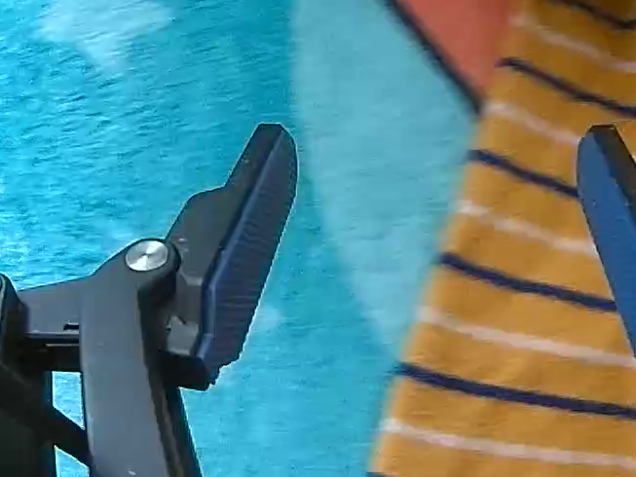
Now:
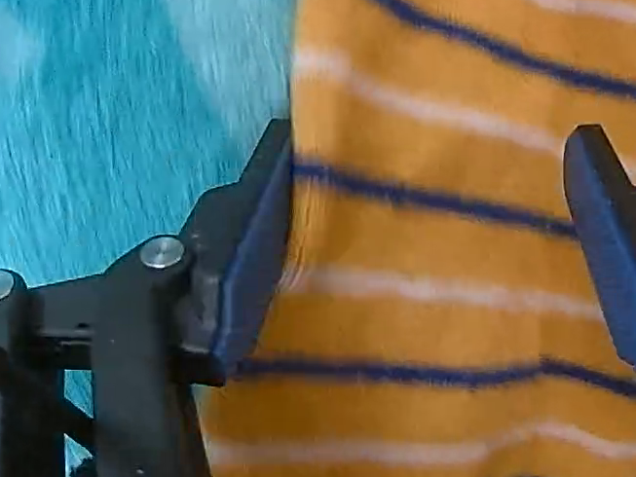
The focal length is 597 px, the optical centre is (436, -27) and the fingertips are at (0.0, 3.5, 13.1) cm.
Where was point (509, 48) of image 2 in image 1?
[590, 297]
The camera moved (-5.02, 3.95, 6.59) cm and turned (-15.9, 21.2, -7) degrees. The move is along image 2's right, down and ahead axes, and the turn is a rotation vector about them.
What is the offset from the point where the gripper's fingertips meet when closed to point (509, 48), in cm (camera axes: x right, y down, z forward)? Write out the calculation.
Match in image 1: (590, 297)
Lens distortion: too large to triangulate
Depth by eye: about 14.5 cm
Right of the camera = (x - centre x) * depth / focal length = (509 - 436) * 14.5 / 597 = 1.8 cm
Down from the camera = (y - centre y) * depth / focal length = (48 - (-27)) * 14.5 / 597 = 1.8 cm
From the fingertips = (right, down, depth) - fingertips = (1.8, 1.8, 14.5) - (0.0, 3.5, 13.1) = (1.8, -1.7, 1.4) cm
Between the fingers? no
